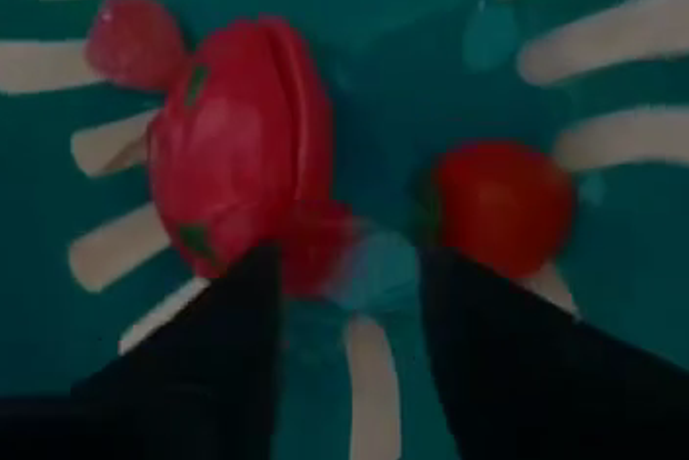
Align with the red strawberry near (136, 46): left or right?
Left.

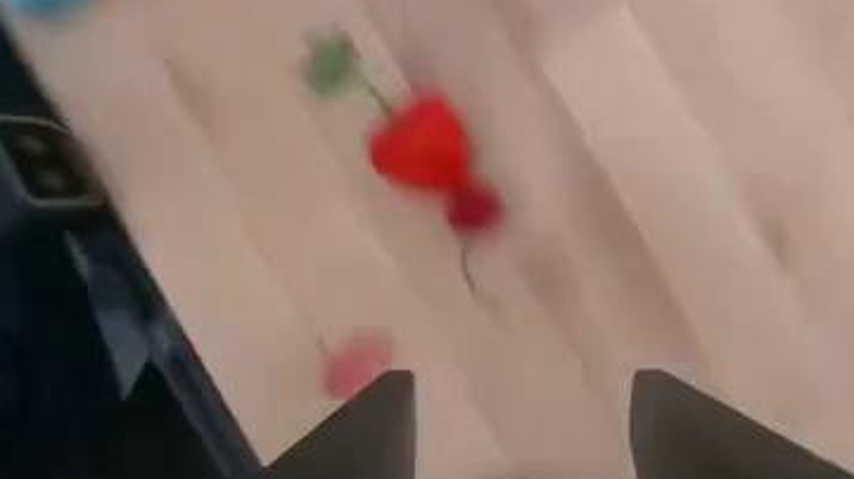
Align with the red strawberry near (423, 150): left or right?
Left.

